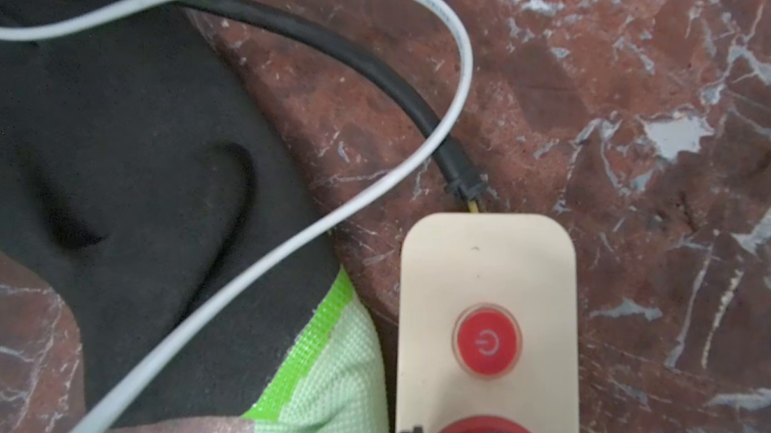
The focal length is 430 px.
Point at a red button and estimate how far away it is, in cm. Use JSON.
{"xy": [487, 340], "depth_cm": 10.8}
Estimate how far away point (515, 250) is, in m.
0.11
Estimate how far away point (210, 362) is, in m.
0.13
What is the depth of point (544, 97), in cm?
14.7
